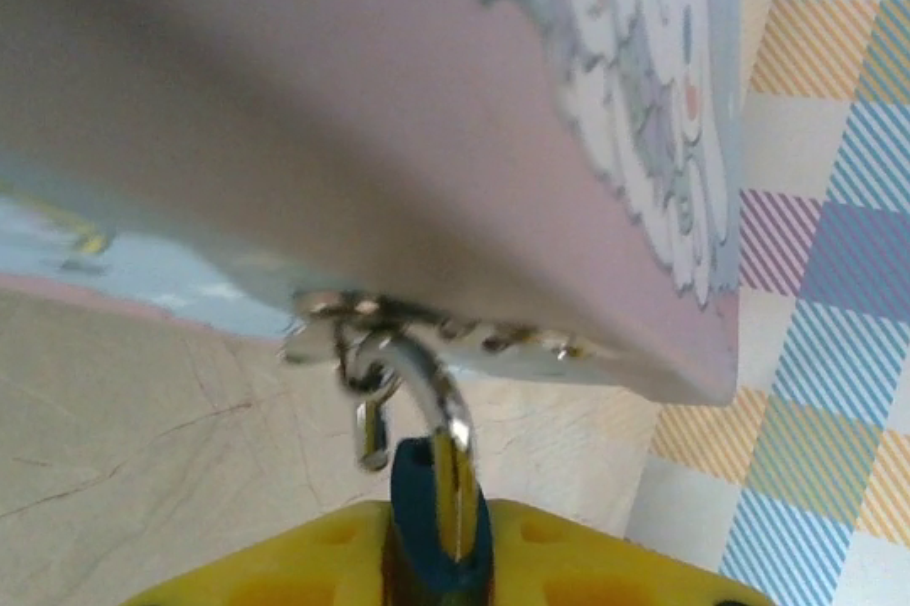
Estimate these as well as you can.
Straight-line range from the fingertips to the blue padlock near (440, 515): 2 centimetres.
